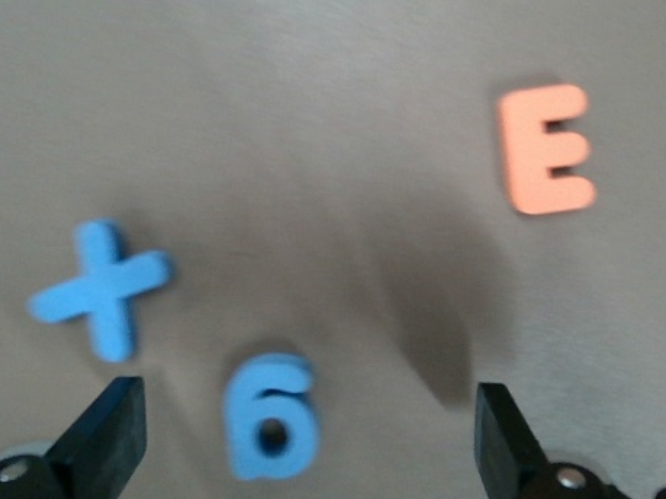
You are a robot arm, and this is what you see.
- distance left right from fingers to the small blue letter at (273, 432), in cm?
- 1.1 centimeters left.
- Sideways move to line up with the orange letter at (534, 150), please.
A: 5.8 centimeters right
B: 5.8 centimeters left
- A
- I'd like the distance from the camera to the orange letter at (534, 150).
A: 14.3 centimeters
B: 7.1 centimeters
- A
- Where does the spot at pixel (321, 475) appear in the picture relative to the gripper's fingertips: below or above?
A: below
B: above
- A
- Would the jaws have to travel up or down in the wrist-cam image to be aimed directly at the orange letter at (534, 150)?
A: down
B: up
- B
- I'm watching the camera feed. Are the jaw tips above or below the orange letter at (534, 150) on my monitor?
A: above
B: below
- B
